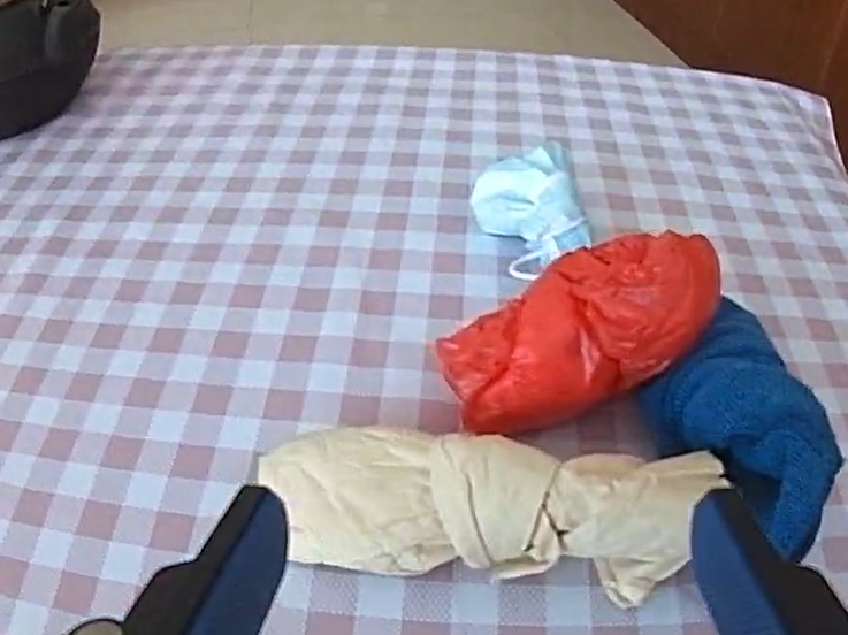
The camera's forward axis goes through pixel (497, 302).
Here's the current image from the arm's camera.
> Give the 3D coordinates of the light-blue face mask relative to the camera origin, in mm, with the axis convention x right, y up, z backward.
(20, 55, -314)
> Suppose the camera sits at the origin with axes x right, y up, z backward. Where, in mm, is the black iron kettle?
(-292, 164, -339)
